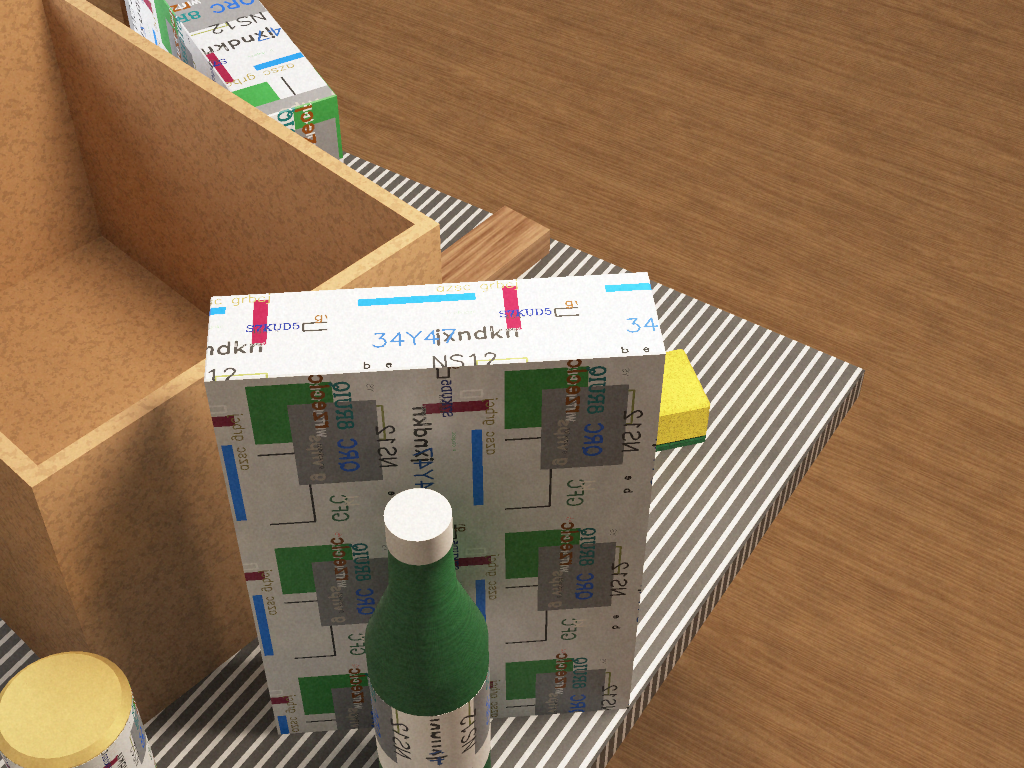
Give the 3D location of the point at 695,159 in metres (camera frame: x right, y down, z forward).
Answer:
(0.324, -0.396, 2.628)

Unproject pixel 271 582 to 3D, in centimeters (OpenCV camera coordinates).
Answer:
(-11.9, 9.9, 73.9)

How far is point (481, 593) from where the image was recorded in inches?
29.95

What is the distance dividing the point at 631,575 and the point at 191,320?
45.1 cm

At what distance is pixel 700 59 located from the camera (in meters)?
2.85

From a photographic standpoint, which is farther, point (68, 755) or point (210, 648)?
point (210, 648)

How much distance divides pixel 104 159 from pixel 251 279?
162 millimetres

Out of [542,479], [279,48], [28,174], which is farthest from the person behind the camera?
[28,174]

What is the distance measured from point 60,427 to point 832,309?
5.205 feet

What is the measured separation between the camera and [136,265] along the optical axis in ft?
3.66

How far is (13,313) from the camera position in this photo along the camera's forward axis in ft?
3.54

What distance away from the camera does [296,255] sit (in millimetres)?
929

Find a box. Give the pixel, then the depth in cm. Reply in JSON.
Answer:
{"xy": [466, 427], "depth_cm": 67.1}

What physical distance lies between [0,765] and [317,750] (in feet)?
0.57

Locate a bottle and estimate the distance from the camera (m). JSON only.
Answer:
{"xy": [427, 646], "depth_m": 0.689}

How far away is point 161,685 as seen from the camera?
32.97 inches

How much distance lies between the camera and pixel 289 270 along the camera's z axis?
3.106ft

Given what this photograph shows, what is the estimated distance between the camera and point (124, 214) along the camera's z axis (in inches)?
42.80

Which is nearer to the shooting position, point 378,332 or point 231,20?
point 378,332
